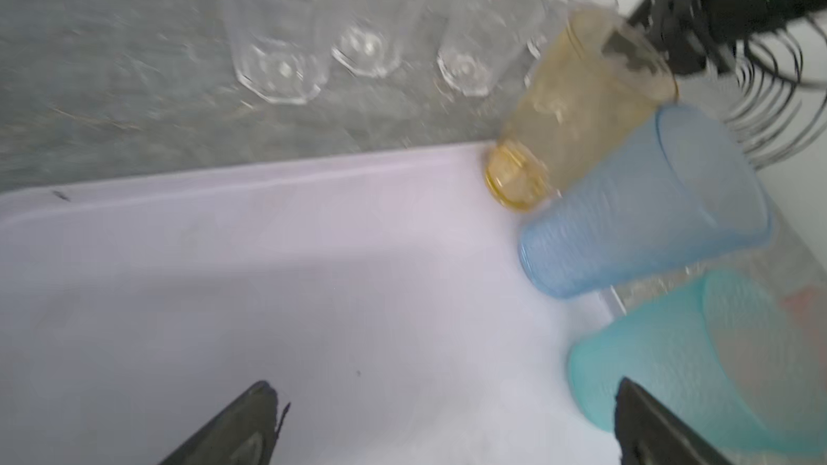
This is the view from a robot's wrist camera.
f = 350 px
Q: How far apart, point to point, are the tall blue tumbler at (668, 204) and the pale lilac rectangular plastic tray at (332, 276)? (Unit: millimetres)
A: About 195 mm
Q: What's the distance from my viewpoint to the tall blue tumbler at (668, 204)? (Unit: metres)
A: About 0.174 m
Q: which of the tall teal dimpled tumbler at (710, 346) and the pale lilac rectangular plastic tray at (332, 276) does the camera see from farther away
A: The pale lilac rectangular plastic tray
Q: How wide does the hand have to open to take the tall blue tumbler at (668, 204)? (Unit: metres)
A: About 0.073 m
